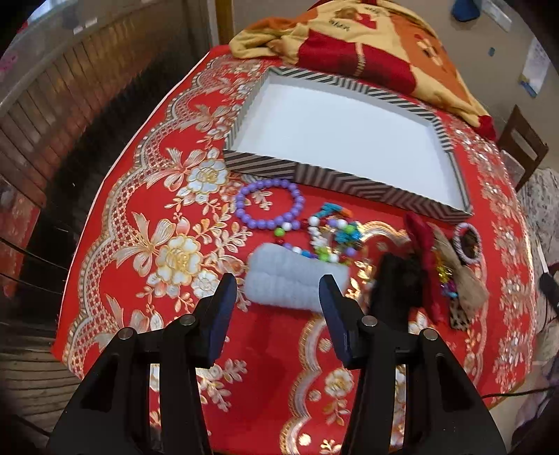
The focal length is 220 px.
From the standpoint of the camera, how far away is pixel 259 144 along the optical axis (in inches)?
10.12

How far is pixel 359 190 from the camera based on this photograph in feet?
0.718

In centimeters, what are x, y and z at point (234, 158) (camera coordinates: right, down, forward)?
(-4.4, -7.4, 21.6)

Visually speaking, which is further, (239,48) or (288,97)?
(239,48)

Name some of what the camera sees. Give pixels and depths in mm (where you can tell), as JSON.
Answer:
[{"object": "burlap bow", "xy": [461, 277]}, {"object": "pale blue fluffy band", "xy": [293, 284]}, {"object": "striped box tray", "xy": [349, 183], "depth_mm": 211}, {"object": "red bow", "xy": [421, 242], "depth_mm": 164}, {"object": "purple bead bracelet", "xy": [269, 208]}, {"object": "striped bangle", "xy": [468, 242]}]

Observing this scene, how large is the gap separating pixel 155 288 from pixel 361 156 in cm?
29.0

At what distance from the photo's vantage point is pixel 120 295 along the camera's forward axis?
18.0cm

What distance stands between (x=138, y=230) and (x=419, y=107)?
1.592ft

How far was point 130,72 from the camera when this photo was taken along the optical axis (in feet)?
0.952

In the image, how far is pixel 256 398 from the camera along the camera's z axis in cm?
15.1

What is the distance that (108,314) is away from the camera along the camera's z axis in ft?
0.556

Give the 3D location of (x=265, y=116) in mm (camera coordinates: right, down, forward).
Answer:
(-16, -163, 281)

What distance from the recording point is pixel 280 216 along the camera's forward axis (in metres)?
0.207

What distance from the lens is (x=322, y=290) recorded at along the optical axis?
0.115m

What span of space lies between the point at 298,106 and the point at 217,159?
6.14 inches

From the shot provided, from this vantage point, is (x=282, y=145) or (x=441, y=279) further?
(x=282, y=145)

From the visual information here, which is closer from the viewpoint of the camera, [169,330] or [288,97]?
[169,330]

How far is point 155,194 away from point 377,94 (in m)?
0.385
